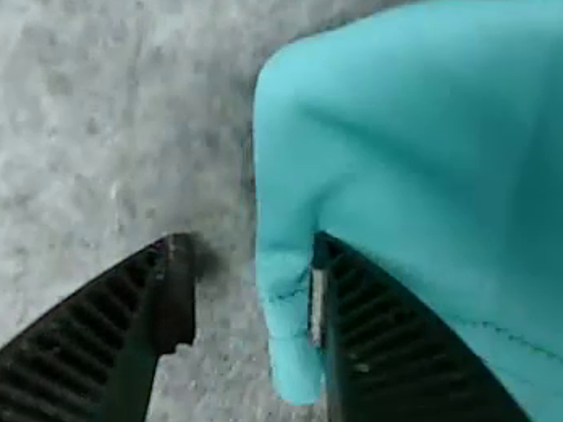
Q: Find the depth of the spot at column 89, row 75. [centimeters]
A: 12.0
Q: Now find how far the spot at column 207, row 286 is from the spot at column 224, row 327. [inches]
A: 0.4
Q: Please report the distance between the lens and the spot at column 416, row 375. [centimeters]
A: 9.7
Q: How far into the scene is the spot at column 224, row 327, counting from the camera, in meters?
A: 0.145
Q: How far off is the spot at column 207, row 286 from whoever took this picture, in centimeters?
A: 14.1
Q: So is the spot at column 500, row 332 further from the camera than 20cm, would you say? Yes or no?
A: No
